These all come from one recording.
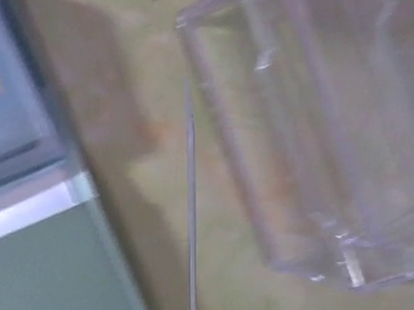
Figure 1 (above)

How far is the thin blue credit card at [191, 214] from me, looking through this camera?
~20.5 cm

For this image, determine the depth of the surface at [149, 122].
~20.0 cm

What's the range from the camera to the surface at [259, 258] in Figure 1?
~21.0 cm

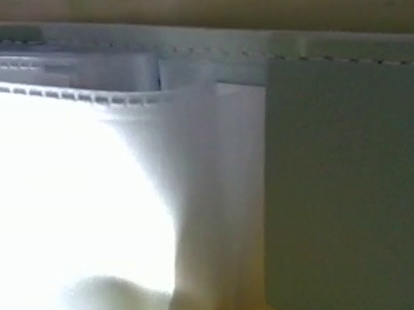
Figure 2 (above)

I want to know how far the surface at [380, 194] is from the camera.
~7.5 cm

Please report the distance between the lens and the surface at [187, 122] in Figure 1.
~20.1 cm

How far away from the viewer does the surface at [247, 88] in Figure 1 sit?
~20.2 cm

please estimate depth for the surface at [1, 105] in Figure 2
~8.9 cm

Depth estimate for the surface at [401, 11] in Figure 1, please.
~20.6 cm

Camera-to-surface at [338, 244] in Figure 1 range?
~21.3 cm

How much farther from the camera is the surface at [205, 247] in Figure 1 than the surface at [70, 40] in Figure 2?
11.6 cm

